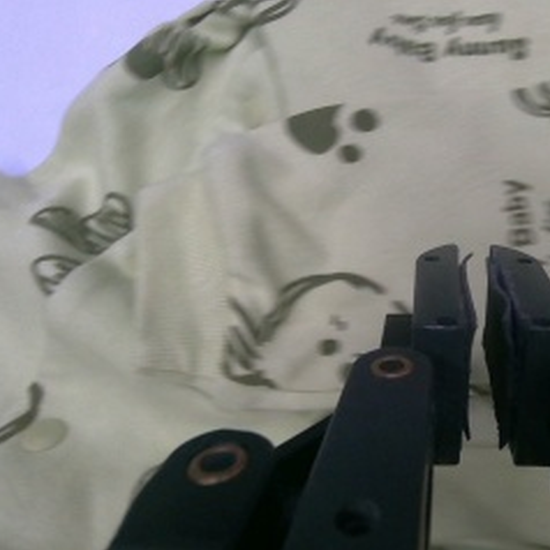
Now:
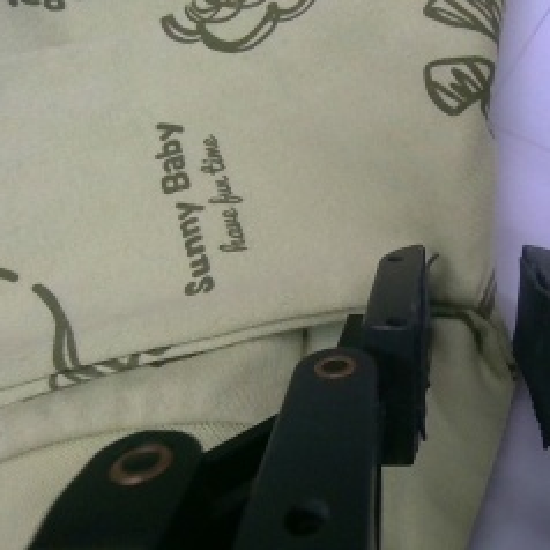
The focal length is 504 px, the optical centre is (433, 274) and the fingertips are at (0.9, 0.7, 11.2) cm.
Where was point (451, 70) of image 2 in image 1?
out of view
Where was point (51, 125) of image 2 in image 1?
[421, 164]
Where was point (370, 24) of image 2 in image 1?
out of view
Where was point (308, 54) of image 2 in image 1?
out of view
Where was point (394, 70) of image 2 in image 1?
out of view
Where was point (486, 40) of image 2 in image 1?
out of view
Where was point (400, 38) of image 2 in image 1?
out of view
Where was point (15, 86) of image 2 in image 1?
[395, 123]
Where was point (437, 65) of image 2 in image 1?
out of view
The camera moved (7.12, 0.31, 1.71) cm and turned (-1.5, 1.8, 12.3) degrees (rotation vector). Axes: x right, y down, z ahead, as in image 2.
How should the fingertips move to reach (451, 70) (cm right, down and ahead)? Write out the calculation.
Match in image 1: out of view, so can't triangulate
Depth ≈ 10.3 cm
Right of the camera = (x − centre x) × depth / focal length = (451 − 433) × 10.3 / 504 = 0.4 cm
Down from the camera = (y − centre y) × depth / focal length = (70 − 274) × 10.3 / 504 = -4.2 cm
From the fingertips = (right, down, depth) − fingertips = (0.4, -4.2, 10.3) − (0.9, 0.7, 11.2) = (-0.5, -4.9, -0.9) cm
Between the fingers? no
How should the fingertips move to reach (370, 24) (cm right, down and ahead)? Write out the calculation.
Match in image 1: out of view, so can't triangulate
Depth ≈ 11.0 cm
Right of the camera = (x − centre x) × depth / focal length = (370 − 433) × 11.0 / 504 = -1.4 cm
Down from the camera = (y − centre y) × depth / focal length = (24 − 274) × 11.0 / 504 = -5.5 cm
From the fingertips = (right, down, depth) − fingertips = (-1.4, -5.5, 11.0) − (0.9, 0.7, 11.2) = (-2.3, -6.2, -0.2) cm
Between the fingers? no
